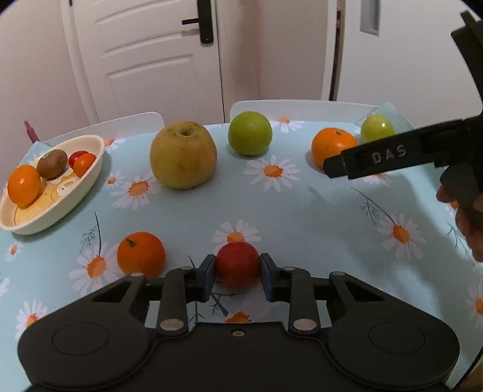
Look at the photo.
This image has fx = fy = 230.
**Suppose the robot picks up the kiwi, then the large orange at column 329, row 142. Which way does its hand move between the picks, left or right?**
Right

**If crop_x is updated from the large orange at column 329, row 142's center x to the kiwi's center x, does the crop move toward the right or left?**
Left

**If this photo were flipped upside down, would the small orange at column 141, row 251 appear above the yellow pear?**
Yes

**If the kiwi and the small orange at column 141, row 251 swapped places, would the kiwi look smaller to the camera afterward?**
No

